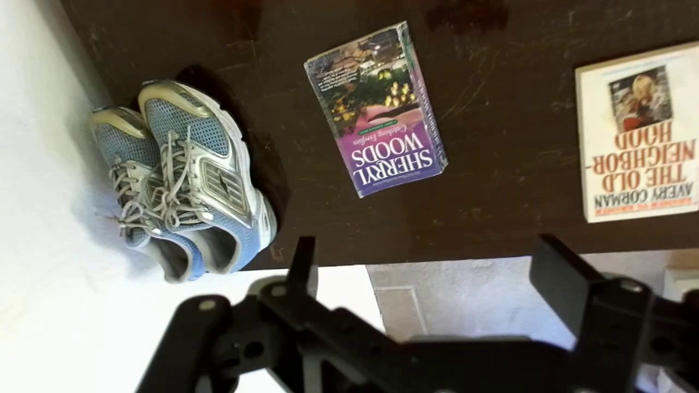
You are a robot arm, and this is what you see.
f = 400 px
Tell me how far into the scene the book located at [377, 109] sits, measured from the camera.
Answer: 44.4cm
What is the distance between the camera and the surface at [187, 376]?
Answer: 8.2cm
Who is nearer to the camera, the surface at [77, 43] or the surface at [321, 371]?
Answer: the surface at [321, 371]
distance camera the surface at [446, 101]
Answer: 45.5cm
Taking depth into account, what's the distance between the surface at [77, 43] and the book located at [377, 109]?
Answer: 42.6cm
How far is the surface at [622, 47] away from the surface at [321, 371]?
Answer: 44.0cm
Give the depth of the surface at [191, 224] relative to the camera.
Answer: 49.3cm
